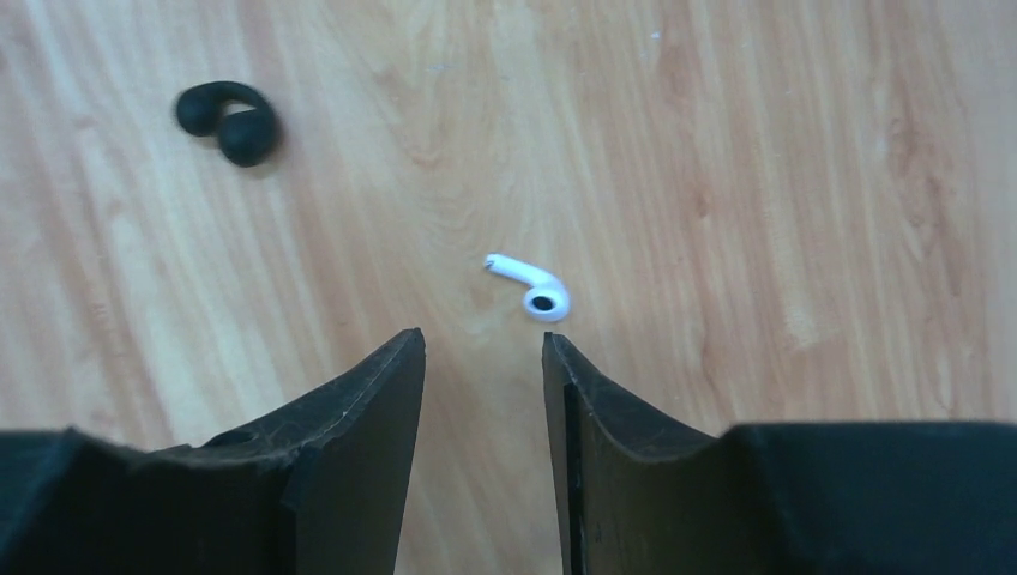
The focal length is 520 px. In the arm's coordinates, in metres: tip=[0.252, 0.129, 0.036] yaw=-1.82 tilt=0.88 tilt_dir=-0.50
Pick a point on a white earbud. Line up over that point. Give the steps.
White earbud: at (545, 300)
Where the gripper would land: (465, 336)
Offset right in the picture: about 0.027 m
Offset up in the picture: about 0.012 m
Picture right, in the arm's axes = (cos(yaw), sin(yaw)) = (cos(-1.82), sin(-1.82)) = (-0.247, -0.969)
Picture up, in the arm's axes = (-sin(yaw), cos(yaw)) = (0.969, -0.247)
Move = offset right * picture right + offset up * picture up = 0.027 * (-0.247, -0.969) + 0.012 * (0.969, -0.247) = (0.005, -0.029) m
Goal = tip + move = (0.252, 0.129) + (0.005, -0.029) = (0.257, 0.100) m
Length of the move = sqrt(0.005^2 + (-0.029)^2) = 0.029 m
Lined up before moving (within 0.02 m)? 0.029 >= 0.02, so no
